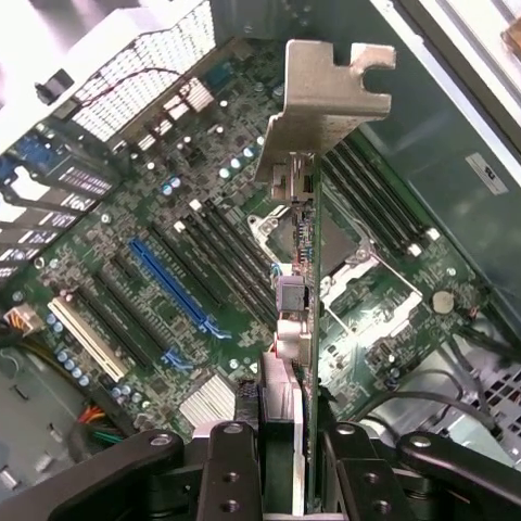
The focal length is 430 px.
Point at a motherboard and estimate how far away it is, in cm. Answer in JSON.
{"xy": [151, 297], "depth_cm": 36.4}
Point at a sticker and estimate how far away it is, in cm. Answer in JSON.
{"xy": [482, 168], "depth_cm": 24.9}
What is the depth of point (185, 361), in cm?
36.6
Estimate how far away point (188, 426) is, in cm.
36.9
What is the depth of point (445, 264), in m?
0.371
